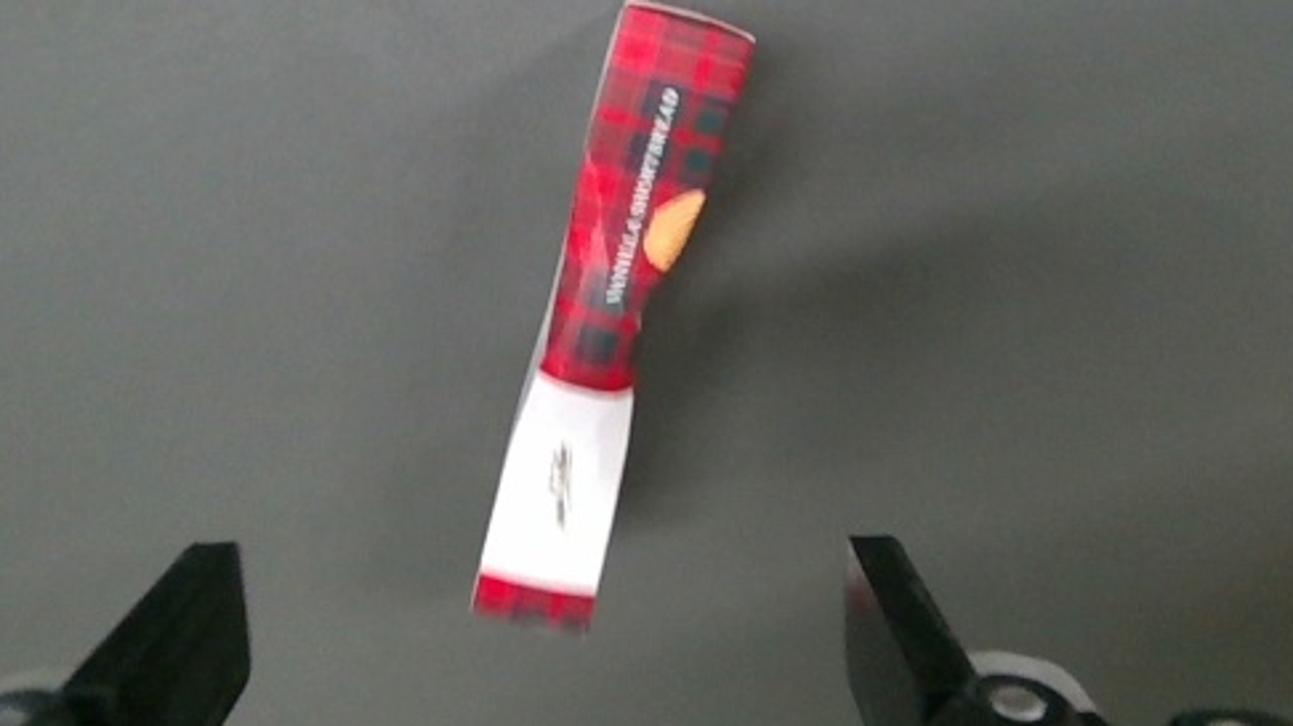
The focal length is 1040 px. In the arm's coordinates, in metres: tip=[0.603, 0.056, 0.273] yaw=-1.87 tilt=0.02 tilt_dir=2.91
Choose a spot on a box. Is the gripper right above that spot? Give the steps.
Box: at (613, 309)
Going straight down, the gripper lands at: (571, 284)
Gap right in the image ≈ 0.014 m
Gap up in the image ≈ -0.007 m
Image right, in the arm's axes = (cos(yaw), sin(yaw)) = (cos(-1.87), sin(-1.87)) = (-0.295, -0.956)
Image up, in the arm's axes = (-sin(yaw), cos(yaw)) = (0.956, -0.295)
Move = gap right × image right + gap up × image up = 0.014 × (-0.295, -0.956) + (-0.007) × (0.956, -0.295) = (-0.011, -0.011) m
Goal = tip + move = (0.603, 0.056) + (-0.011, -0.011) = (0.592, 0.045) m
Length of the move = √((-0.011)² + (-0.011)²) = 0.016 m
Lined up (within 0.02 m)? 0.016 < 0.02, so yes
